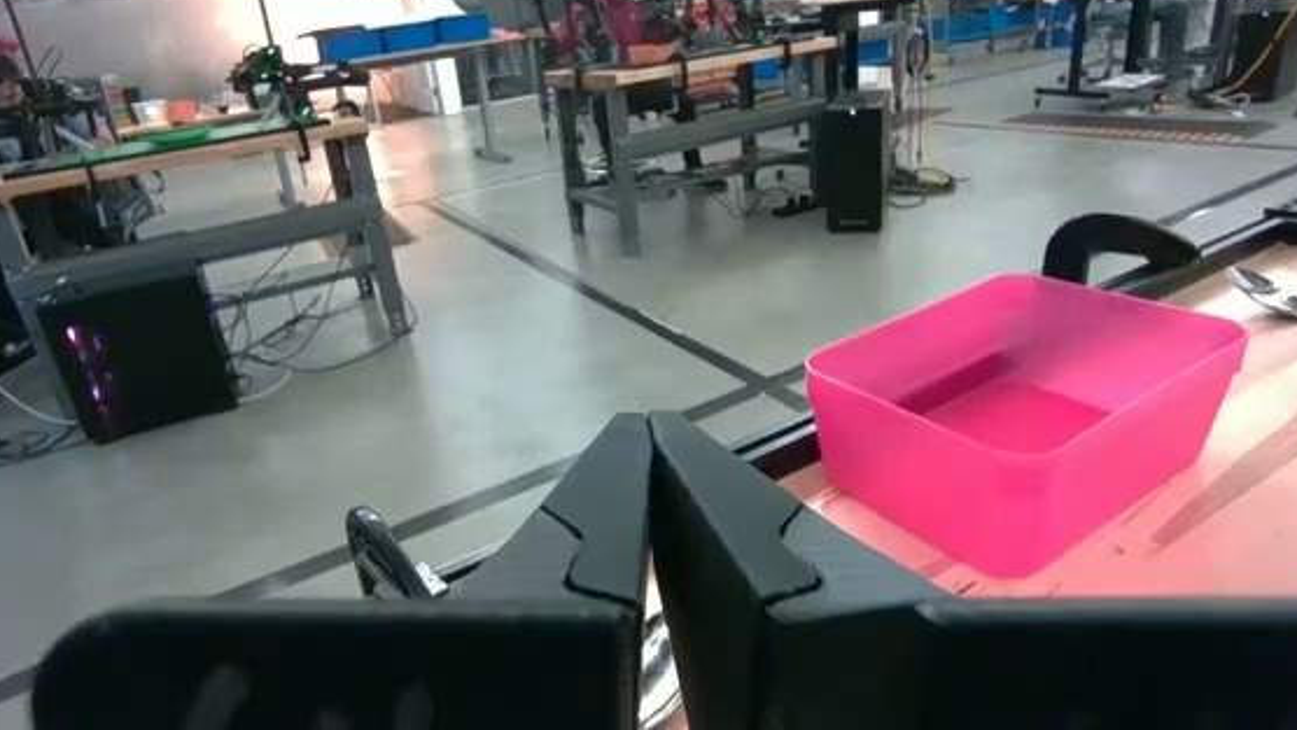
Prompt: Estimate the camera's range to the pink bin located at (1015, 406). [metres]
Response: Its depth is about 0.436 metres.

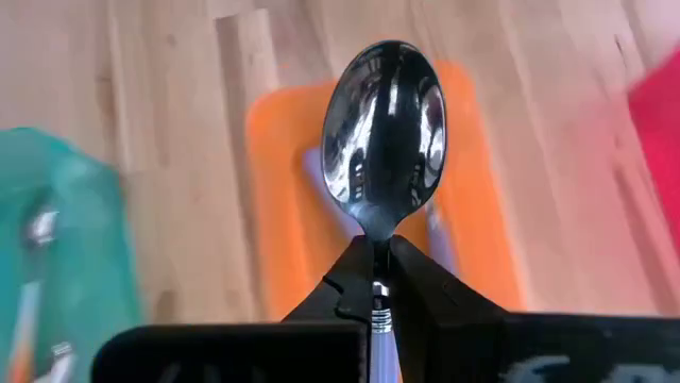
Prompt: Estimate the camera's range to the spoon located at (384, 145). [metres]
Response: Its depth is about 0.096 metres.

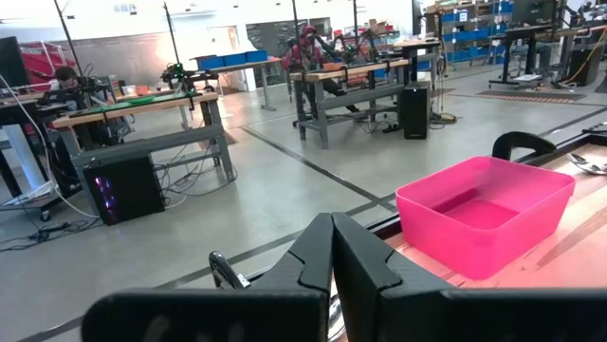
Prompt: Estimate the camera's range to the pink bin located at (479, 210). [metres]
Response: Its depth is about 0.437 metres.

